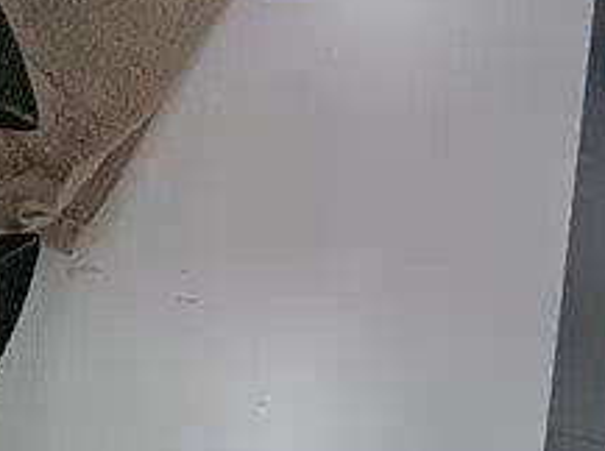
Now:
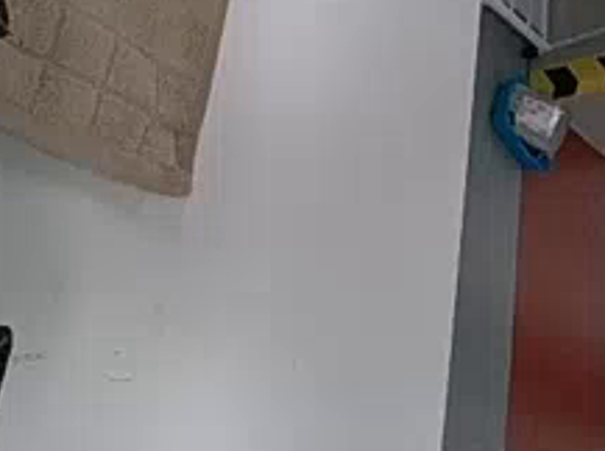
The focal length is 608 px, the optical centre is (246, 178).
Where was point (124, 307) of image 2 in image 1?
[188, 225]
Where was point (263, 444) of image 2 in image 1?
[343, 381]
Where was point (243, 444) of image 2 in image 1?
[321, 380]
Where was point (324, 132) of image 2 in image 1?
[415, 44]
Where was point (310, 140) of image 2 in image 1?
[398, 53]
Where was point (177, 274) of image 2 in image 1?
[246, 192]
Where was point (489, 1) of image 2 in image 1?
out of view
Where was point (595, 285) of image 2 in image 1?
out of view
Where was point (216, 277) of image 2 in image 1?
[290, 198]
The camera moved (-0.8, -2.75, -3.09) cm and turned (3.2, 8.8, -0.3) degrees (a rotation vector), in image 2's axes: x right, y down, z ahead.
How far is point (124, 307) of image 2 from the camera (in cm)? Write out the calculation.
In image 1: (188, 225)
Lens distortion: small
Corrected for the turn = (188, 225) rotated by (-3.2, -8.8, 0.3) degrees = (91, 261)
Parallax in y = 261 − 307 = -46 px
Pixels from centre = 261 − 178 = 83 px
Depth = (focal length × move down − pixels from centre × move ahead) / parallax = (608 × (-2.75) − 83 × (-3.09)) / (-46) = (-1672 − (-256.47)) / (-46) = -1415.53 / (-46) = 30.8 cm
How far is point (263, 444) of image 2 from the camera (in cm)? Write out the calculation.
In image 1: (343, 381)
Lens distortion: small
Corrected for the turn = (343, 381) rotated by (-3.2, -8.8, 0.3) degrees = (249, 417)
Parallax in y = 417 − 444 = -27 px
Pixels from centre = 417 − 178 = 239 px
Depth = (focal length × move down − pixels from centre × move ahead) / parallax = (608 × (-2.75) − 239 × (-3.09)) / (-27) = (-1672 − (-738.51)) / (-27) = -933.49 / (-27) = 34.6 cm
